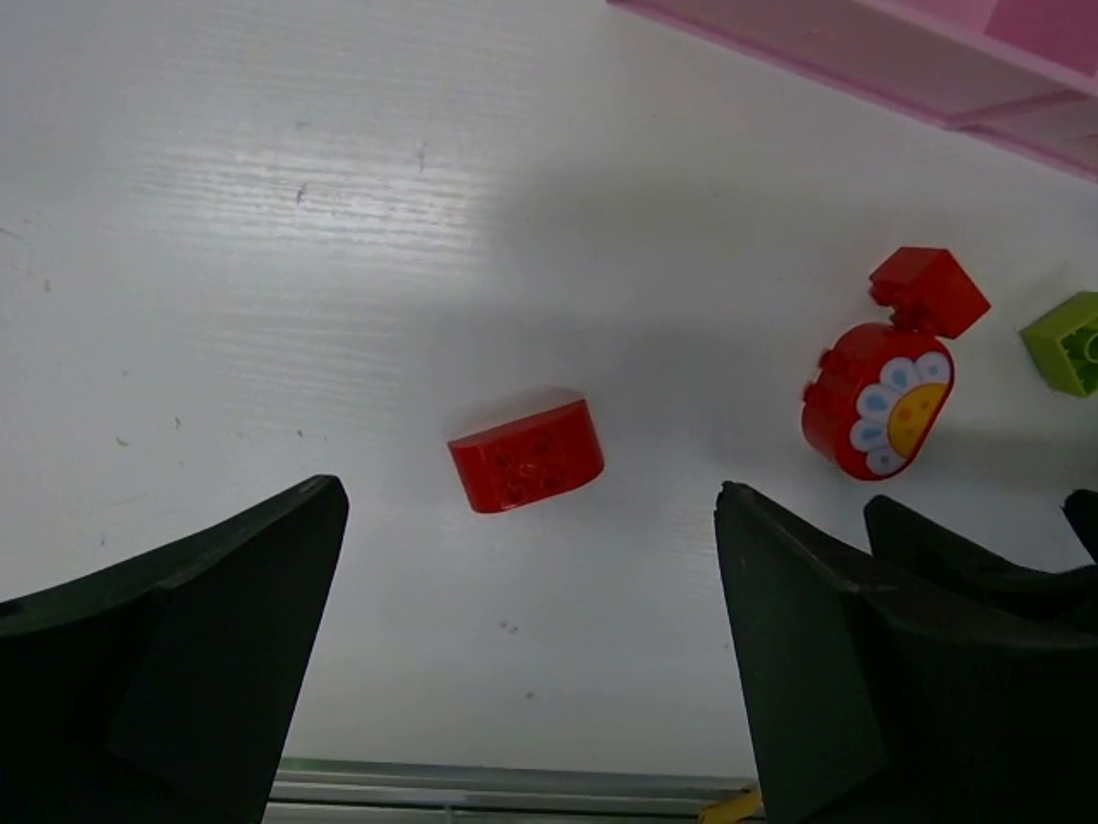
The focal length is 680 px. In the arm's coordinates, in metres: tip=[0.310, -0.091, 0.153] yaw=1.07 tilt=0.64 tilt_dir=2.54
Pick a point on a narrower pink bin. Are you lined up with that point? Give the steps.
Narrower pink bin: at (1001, 72)
Going straight down, the gripper lands at: (510, 376)
Offset right in the image ≈ 0.150 m
Offset up in the image ≈ 0.107 m
Image right, in the arm's axes = (cos(yaw), sin(yaw)) = (cos(1.07), sin(1.07)) = (0.480, 0.877)
Image up, in the arm's axes = (-sin(yaw), cos(yaw)) = (-0.877, 0.480)
Move = offset right × image right + offset up × image up = 0.150 × (0.480, 0.877) + 0.107 × (-0.877, 0.480) = (-0.022, 0.183) m
Goal = tip + move = (0.310, -0.091) + (-0.022, 0.183) = (0.288, 0.092) m
Distance to move = √((-0.022)² + 0.183²) = 0.184 m
Lined up (within 0.02 m)? 0.184 ≥ 0.02, so no
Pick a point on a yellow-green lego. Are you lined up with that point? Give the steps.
Yellow-green lego: at (1061, 339)
Going straight down, the gripper lands at: (510, 376)
Offset right in the image ≈ 0.228 m
Offset up in the image ≈ 0.020 m
Image right, in the arm's axes = (cos(yaw), sin(yaw)) = (cos(1.07), sin(1.07)) = (0.480, 0.877)
Image up, in the arm's axes = (-sin(yaw), cos(yaw)) = (-0.877, 0.480)
Move = offset right × image right + offset up × image up = 0.228 × (0.480, 0.877) + 0.020 × (-0.877, 0.480) = (0.092, 0.210) m
Goal = tip + move = (0.310, -0.091) + (0.092, 0.210) = (0.402, 0.119) m
Distance to move = √(0.092² + 0.210²) = 0.229 m
Lined up (within 0.02 m)? 0.229 ≥ 0.02, so no
